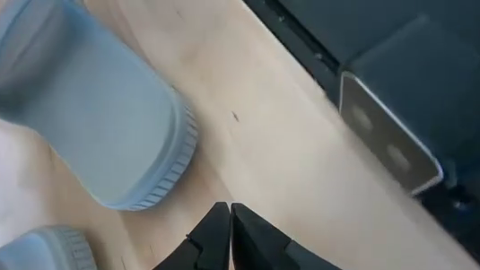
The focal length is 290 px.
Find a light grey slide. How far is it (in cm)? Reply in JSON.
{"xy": [61, 80], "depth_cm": 20.4}
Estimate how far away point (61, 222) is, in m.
0.217
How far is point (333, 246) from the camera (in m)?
0.131
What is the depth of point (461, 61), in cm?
7.7
